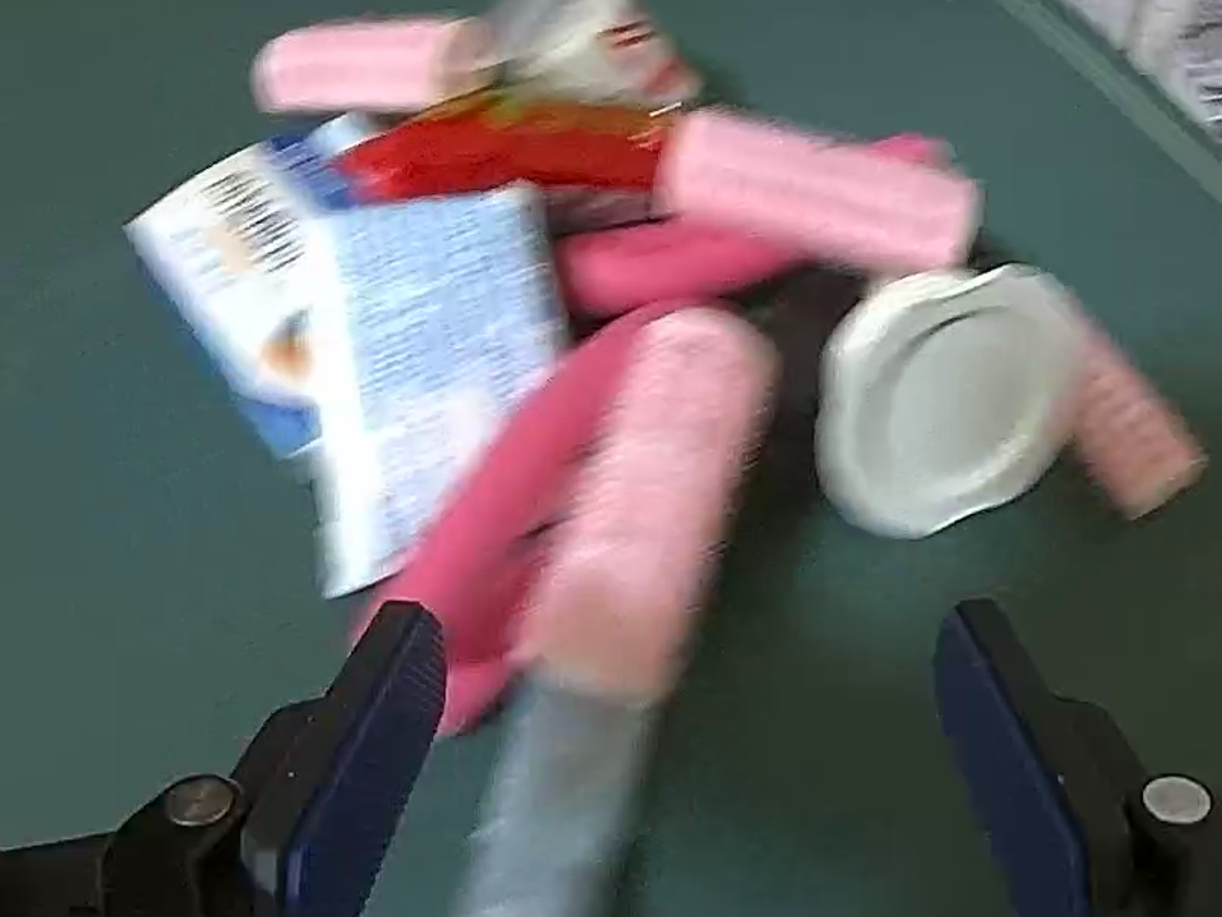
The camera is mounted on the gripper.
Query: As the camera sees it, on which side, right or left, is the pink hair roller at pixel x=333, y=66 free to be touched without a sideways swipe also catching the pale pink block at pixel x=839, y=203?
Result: left
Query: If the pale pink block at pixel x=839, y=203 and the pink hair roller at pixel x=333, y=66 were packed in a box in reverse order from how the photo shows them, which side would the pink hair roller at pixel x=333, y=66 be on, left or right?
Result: right
